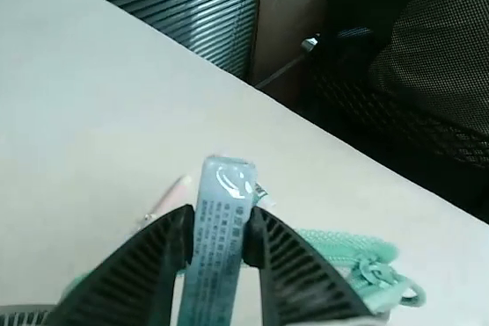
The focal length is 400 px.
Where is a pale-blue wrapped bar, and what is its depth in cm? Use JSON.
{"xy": [225, 180], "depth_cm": 13.6}
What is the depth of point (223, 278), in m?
0.14
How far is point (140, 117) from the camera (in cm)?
41.7
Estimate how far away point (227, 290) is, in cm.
13.9
